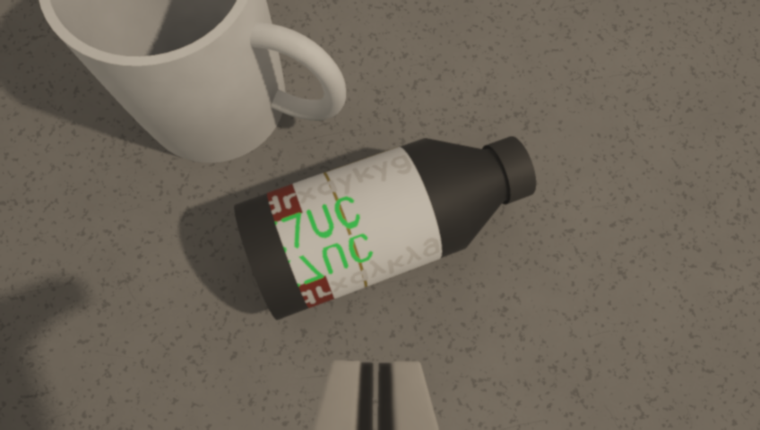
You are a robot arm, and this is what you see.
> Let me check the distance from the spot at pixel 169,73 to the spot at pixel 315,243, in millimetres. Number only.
85
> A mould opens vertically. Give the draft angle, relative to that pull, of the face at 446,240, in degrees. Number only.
30
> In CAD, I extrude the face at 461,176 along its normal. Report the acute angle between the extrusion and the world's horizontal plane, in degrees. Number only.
60
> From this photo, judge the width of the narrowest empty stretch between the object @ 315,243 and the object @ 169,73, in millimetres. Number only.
25
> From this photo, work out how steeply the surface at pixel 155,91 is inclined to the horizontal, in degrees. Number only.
90
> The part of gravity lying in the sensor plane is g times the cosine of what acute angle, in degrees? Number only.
74
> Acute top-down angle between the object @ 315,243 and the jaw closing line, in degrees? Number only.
22
